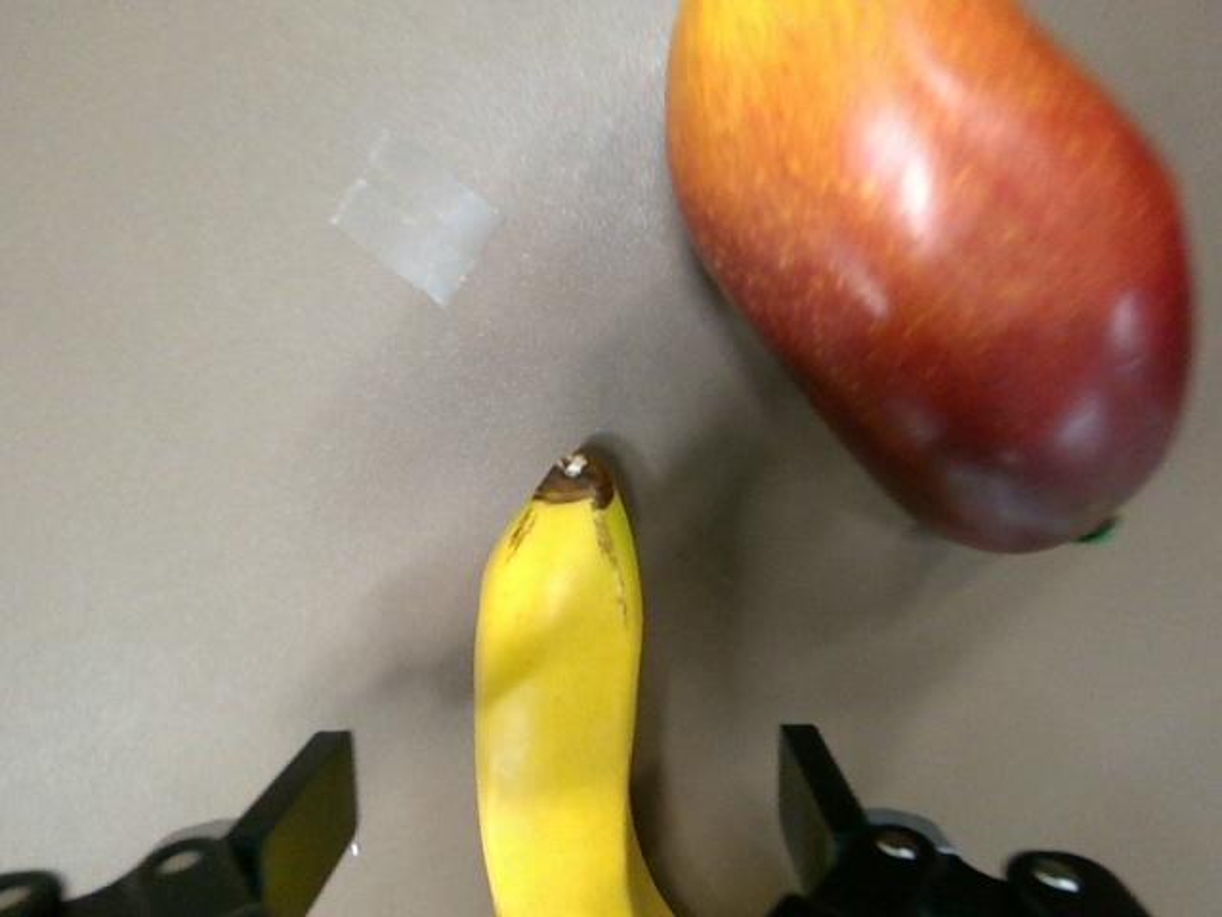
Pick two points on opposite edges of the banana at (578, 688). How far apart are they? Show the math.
Real size ≈ 3.5 cm
Edge pixels: (474, 698), (637, 683)
Apparent size = √((637 − 474)² + (698 − 683)²) = 164 px
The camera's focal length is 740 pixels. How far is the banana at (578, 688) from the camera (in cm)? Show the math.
Distance from the camera = focal length × real size / apparent size = 740 × 3.5 / 164 = 15.8 cm
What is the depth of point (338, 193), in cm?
15.7
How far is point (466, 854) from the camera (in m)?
0.20
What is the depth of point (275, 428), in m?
0.17
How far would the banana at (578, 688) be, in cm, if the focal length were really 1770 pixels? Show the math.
Distance from the camera = focal length × real size / apparent size = 1770 × 3.5 / 164 = 37.8 cm
